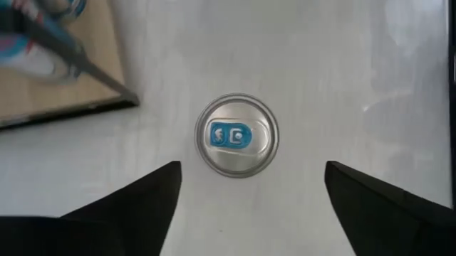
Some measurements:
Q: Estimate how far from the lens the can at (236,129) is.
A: around 10.7 inches
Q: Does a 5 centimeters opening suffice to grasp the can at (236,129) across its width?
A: no
